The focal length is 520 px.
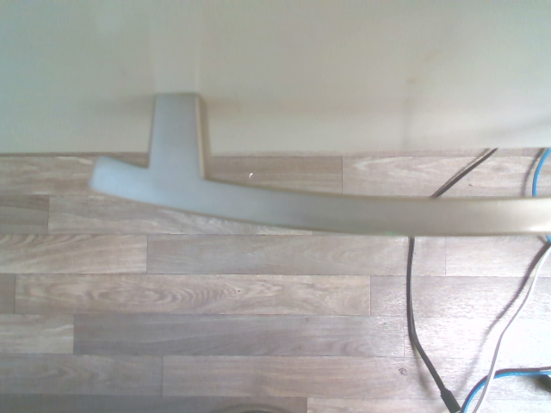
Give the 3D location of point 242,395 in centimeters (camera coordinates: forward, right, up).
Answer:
(85.7, -5.6, -31.6)

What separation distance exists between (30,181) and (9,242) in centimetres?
10.8

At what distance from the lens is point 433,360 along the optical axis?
85.1 centimetres

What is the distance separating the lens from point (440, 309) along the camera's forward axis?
33.51 inches

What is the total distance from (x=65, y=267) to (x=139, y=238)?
5.16 inches

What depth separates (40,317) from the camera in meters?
0.873

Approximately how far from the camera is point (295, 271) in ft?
2.828

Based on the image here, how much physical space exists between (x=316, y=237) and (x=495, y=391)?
0.377m

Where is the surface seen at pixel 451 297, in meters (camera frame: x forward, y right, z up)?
(0.851, 0.283, -0.155)

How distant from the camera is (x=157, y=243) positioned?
0.873m

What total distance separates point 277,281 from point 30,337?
0.420 m

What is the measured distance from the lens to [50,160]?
89.8cm

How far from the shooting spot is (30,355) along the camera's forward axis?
87.2 cm

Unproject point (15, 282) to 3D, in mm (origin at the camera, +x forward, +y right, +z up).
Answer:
(879, -436, -135)

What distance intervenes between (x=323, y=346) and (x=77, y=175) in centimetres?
50.2

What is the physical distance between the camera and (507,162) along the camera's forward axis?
859 mm

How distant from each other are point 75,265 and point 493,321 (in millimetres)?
691

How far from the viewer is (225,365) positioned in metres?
0.859
